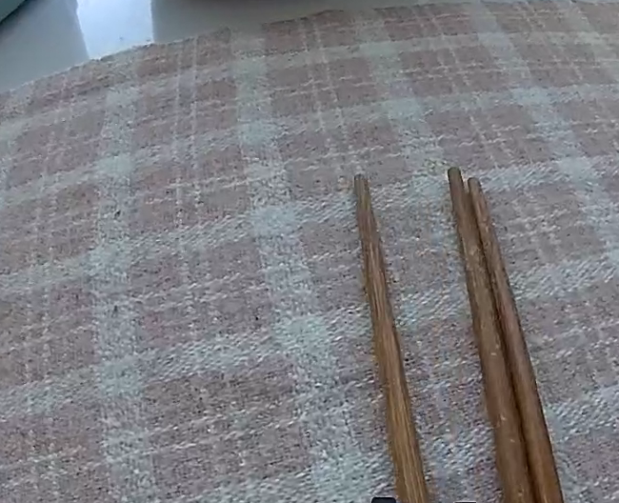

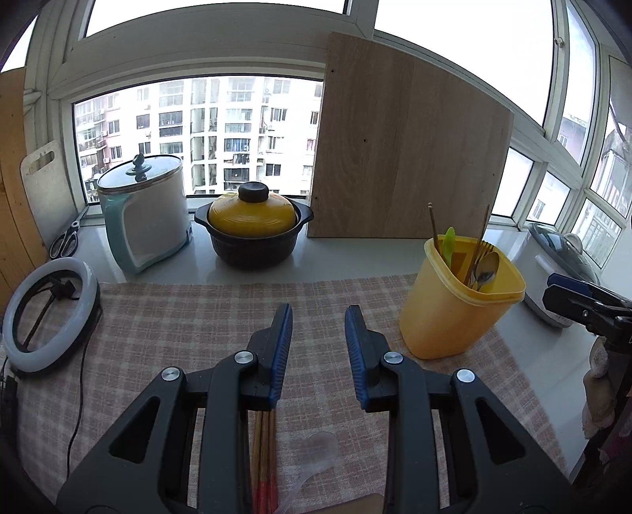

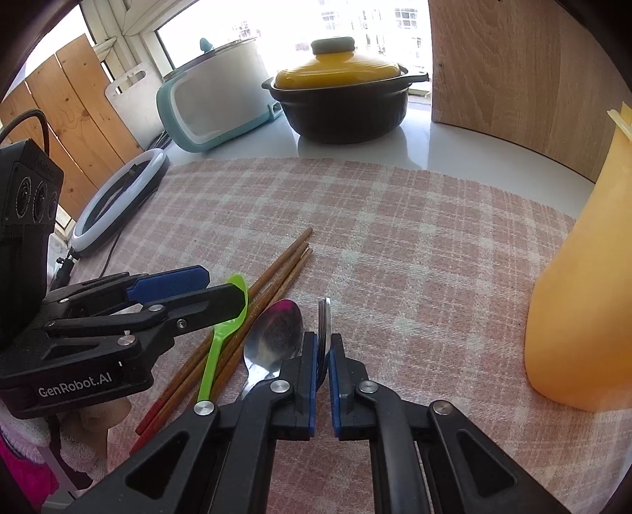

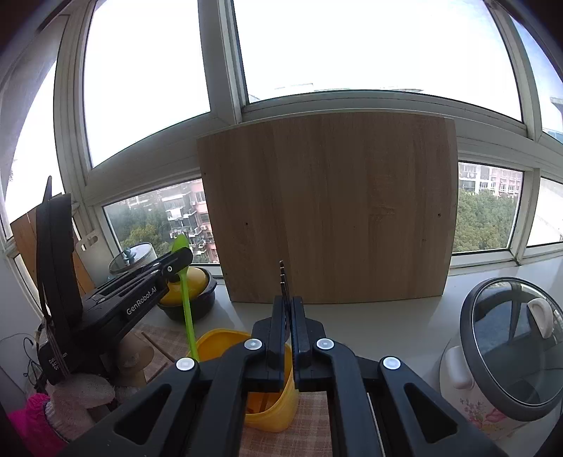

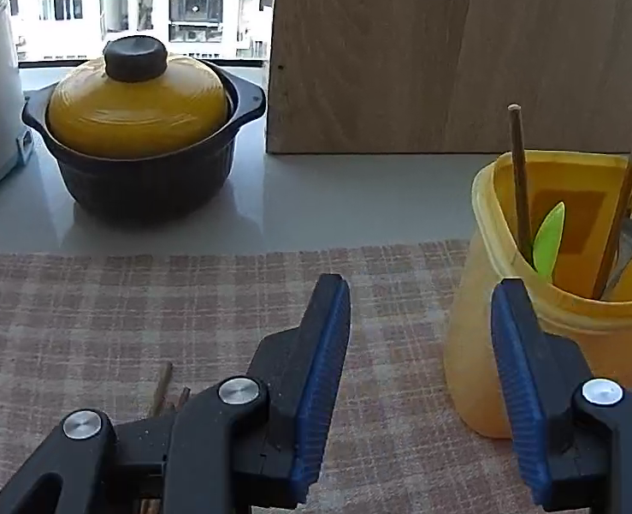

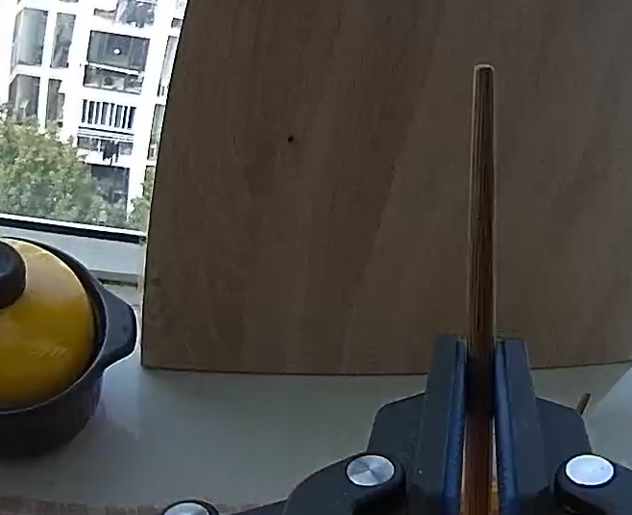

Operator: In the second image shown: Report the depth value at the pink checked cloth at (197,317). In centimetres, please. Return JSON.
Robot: {"answer_cm": 29.4}
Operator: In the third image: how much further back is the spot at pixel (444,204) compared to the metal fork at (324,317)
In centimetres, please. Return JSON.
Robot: {"answer_cm": 5.2}
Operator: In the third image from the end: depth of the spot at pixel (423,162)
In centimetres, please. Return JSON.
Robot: {"answer_cm": 33.2}
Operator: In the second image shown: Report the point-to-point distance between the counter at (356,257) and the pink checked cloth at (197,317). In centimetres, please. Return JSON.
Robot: {"answer_cm": 30.1}
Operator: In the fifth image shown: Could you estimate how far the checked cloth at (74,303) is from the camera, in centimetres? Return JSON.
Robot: {"answer_cm": 33.7}
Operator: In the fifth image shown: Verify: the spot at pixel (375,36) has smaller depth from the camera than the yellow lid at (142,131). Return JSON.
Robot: {"answer": false}
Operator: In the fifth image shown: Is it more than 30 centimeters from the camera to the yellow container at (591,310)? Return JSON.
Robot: {"answer": false}
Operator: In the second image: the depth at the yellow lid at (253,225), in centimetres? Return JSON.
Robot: {"answer_cm": 34.4}
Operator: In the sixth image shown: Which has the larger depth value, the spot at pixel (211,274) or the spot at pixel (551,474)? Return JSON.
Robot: {"answer": "spot at pixel (211,274)"}
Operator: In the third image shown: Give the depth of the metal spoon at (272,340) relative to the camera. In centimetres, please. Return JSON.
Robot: {"answer_cm": 13.6}
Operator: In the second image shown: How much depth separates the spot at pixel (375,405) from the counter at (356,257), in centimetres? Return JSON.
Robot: {"answer_cm": 39.7}
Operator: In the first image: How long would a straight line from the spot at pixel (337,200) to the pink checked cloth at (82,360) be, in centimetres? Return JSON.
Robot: {"answer_cm": 8.4}
